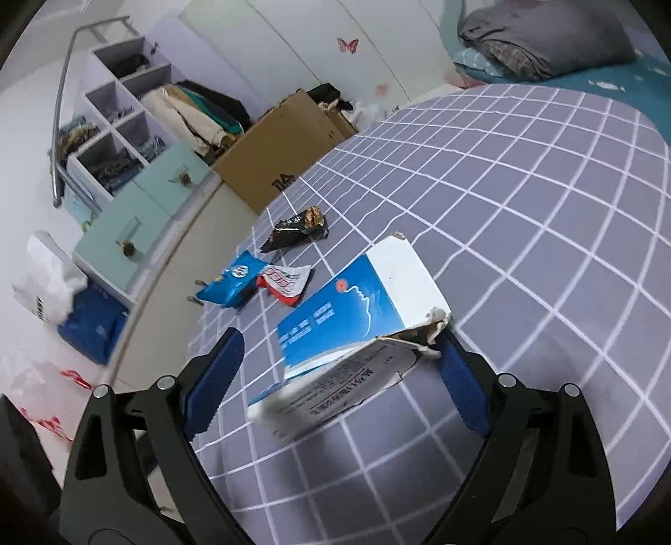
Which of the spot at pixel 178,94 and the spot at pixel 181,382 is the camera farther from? The spot at pixel 178,94
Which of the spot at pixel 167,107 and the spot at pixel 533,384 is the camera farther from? The spot at pixel 167,107
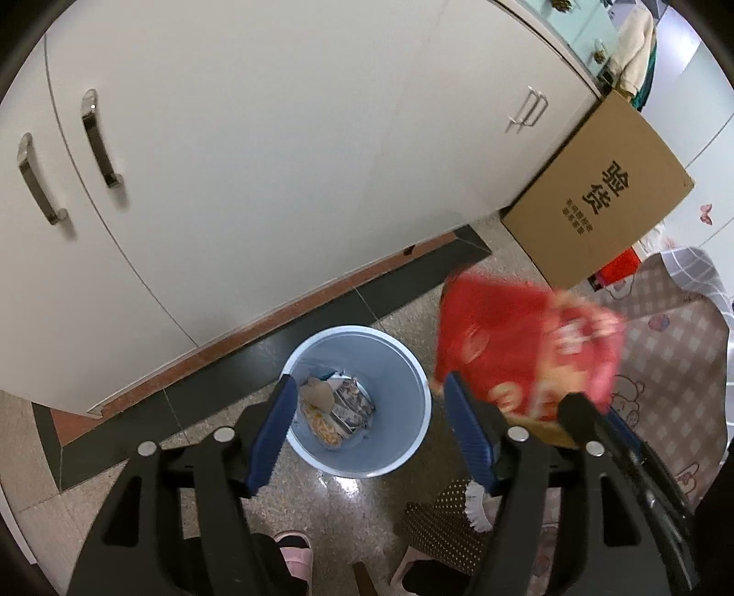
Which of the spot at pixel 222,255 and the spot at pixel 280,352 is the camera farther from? The spot at pixel 280,352
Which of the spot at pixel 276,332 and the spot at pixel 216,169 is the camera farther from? The spot at pixel 276,332
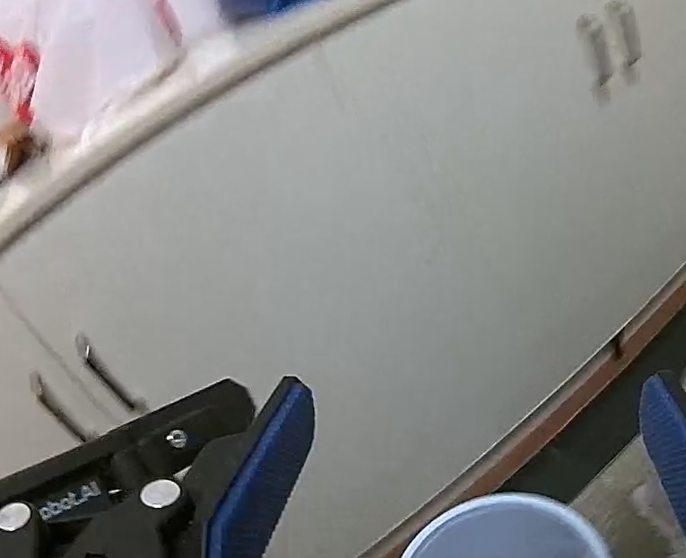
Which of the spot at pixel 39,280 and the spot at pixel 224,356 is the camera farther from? The spot at pixel 224,356
